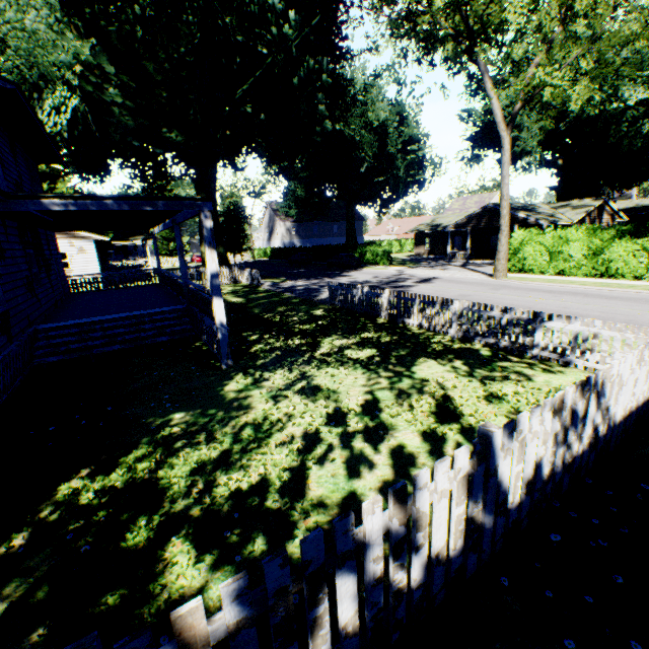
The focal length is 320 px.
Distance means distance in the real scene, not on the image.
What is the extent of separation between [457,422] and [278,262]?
49298mm

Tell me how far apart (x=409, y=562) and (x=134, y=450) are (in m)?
4.68

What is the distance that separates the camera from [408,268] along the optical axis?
32.8 meters

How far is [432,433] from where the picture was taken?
18.6 feet

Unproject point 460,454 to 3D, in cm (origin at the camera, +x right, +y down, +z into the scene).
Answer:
(114, 109, 271)

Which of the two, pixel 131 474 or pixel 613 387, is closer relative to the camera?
pixel 613 387

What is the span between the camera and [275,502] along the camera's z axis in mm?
4379

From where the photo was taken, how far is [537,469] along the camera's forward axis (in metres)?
3.60

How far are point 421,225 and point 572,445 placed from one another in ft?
158

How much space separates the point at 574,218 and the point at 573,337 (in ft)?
101

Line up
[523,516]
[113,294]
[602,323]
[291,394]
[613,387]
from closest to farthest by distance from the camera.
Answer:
1. [523,516]
2. [613,387]
3. [291,394]
4. [602,323]
5. [113,294]

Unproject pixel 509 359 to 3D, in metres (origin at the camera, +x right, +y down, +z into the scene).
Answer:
(4.95, 0.94, 8.69)

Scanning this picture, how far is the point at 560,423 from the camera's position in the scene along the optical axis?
3.68m

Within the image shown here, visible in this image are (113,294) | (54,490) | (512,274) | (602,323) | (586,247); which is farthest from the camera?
(512,274)

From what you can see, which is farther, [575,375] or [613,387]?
[575,375]

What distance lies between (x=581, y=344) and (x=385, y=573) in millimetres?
7152

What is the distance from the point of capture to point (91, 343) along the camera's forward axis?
414 inches

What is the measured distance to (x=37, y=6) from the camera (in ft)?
58.8

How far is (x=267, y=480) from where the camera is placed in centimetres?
479

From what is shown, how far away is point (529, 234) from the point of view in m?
23.9

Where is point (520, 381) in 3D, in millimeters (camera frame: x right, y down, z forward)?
(4474, 1306, 7398)

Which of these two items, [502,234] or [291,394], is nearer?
[291,394]

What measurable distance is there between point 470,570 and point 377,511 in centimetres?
179
